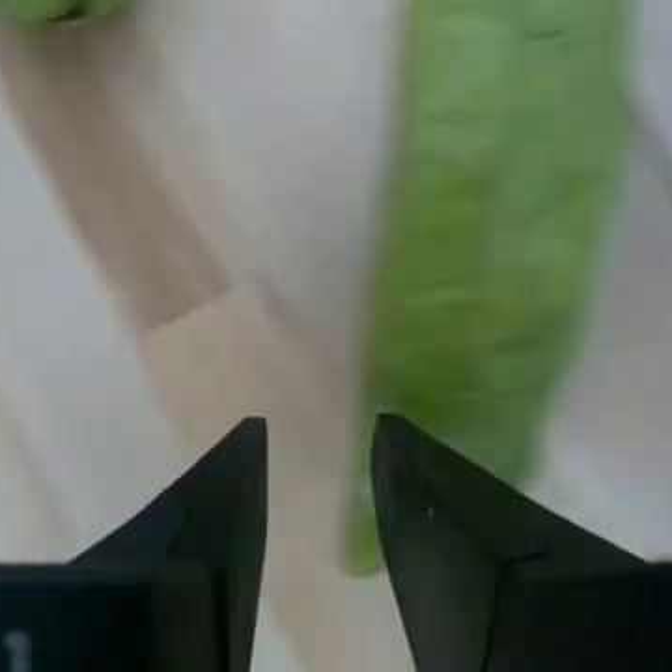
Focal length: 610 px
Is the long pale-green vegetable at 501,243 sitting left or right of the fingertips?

Right

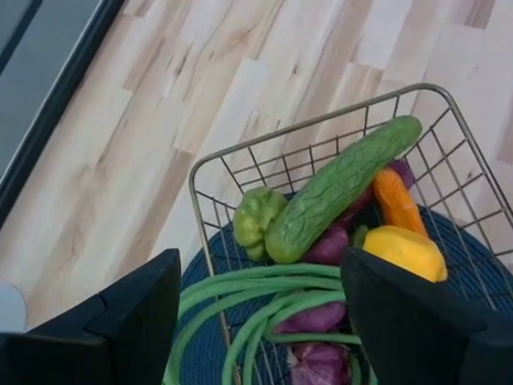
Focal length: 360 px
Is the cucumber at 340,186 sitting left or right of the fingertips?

Right

